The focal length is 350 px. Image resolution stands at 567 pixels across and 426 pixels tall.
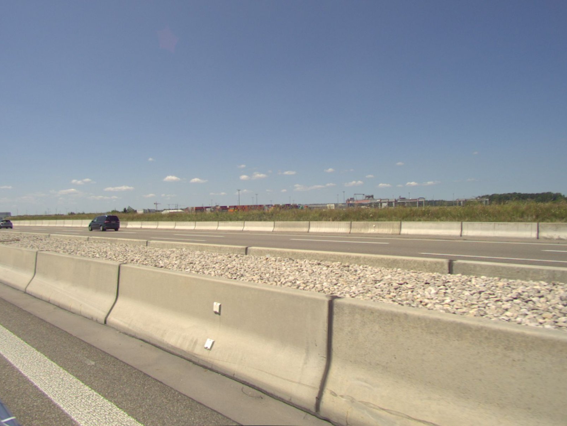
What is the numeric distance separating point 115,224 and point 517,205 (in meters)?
33.8

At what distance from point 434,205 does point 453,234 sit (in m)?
5.19

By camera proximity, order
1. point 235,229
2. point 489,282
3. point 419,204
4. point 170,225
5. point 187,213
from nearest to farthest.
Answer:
point 489,282 → point 419,204 → point 235,229 → point 170,225 → point 187,213

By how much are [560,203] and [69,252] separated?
82.1 ft

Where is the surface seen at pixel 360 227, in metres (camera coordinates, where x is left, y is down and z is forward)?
(-5.35, 0.94, 25.05)

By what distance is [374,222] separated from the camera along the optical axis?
24526mm

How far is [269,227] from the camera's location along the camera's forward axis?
30.0m

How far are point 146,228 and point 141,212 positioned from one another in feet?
29.3

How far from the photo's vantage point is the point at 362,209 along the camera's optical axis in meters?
29.1

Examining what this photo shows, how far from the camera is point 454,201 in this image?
25.6m

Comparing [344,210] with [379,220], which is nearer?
[379,220]

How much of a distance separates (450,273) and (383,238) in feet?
60.7

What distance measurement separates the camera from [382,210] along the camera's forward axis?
2836 centimetres

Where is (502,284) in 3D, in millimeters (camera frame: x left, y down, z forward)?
(-2058, 658, 3489)

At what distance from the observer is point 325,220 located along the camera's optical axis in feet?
99.4

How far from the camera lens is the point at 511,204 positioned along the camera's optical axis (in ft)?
76.5

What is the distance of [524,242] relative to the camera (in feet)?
57.7

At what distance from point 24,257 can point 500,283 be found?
8.67 metres

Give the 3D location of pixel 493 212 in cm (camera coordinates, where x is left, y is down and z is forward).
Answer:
(-1318, -4, 2319)

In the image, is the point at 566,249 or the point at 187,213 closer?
the point at 566,249

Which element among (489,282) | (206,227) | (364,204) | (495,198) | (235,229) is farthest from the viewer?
(206,227)

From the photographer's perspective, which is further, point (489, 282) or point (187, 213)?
point (187, 213)

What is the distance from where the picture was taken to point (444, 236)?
21.5 m
